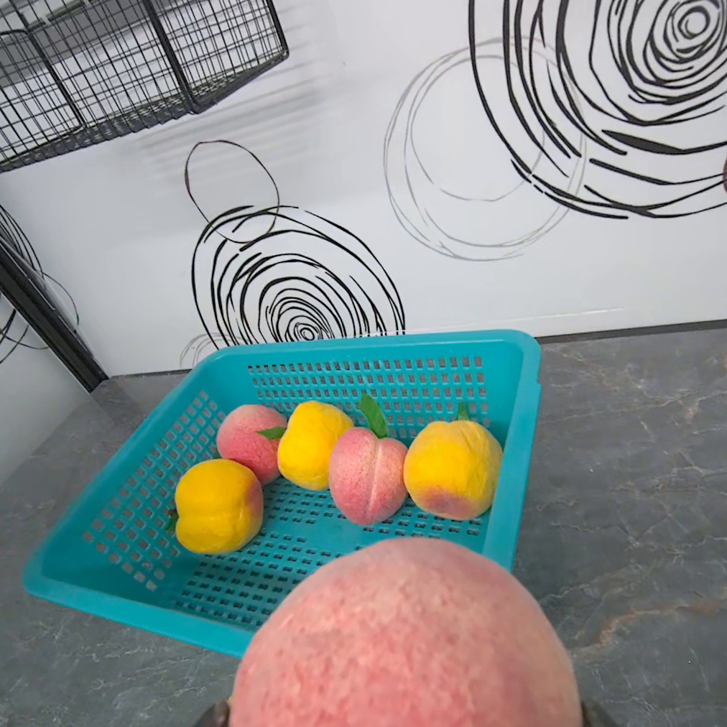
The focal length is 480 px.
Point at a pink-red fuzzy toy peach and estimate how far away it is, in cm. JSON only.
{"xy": [406, 709], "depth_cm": 7.2}
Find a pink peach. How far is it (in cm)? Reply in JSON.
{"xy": [368, 490], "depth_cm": 37.8}
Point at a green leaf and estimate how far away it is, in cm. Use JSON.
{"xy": [372, 412], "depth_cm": 40.8}
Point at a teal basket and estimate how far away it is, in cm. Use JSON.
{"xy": [113, 568], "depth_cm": 39.8}
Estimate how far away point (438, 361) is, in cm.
41.5
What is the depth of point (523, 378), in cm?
34.3
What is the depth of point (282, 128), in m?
0.52
